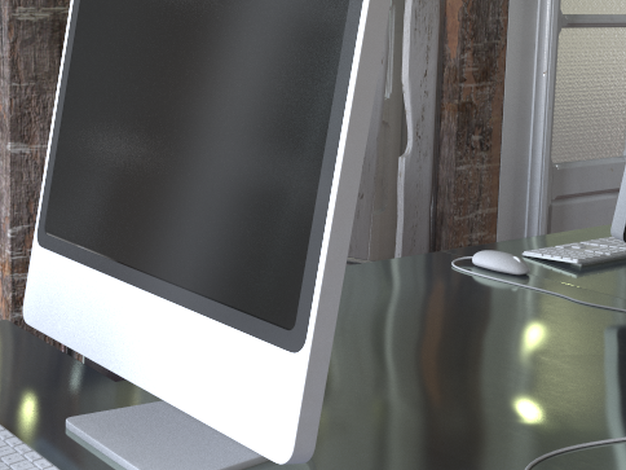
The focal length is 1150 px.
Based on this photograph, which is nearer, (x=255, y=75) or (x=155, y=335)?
(x=255, y=75)

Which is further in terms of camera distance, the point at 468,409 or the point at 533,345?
the point at 533,345

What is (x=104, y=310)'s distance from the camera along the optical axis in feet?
3.74

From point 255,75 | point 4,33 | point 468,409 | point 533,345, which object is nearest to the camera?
point 255,75

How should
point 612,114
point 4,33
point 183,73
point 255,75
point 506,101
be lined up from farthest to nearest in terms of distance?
point 612,114 > point 506,101 > point 4,33 > point 183,73 > point 255,75

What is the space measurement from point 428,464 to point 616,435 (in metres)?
0.22

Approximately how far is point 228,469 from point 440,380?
38 cm

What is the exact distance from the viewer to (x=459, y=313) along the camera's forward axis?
1.66 m

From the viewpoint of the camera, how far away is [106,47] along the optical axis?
1174mm

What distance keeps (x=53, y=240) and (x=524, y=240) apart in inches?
45.6

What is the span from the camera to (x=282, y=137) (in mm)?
947

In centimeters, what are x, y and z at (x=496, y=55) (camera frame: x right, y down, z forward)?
(49, -48, 311)

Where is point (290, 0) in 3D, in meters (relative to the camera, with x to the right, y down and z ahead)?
(-0.02, -0.20, 0.95)

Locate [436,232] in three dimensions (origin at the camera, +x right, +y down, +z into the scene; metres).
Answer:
(0.33, -0.01, 3.16)

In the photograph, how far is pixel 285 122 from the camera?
3.10 ft

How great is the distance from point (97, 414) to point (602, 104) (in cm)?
265

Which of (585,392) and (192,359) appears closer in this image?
(192,359)

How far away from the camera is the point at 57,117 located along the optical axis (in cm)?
124

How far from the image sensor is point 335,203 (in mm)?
896

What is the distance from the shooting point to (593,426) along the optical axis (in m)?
1.25

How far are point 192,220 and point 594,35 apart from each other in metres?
2.66

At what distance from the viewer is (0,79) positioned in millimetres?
2247

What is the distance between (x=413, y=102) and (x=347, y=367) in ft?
5.57
